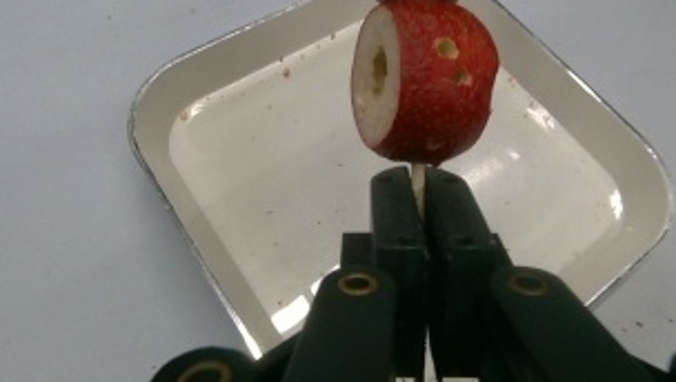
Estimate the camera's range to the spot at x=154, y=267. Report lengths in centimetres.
16.3
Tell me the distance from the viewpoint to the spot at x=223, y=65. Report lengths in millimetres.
186
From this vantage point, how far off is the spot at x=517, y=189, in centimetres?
17.5
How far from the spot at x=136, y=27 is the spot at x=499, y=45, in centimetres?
15.2
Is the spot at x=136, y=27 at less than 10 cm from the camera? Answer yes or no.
No.
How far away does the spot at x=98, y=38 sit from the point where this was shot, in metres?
0.202
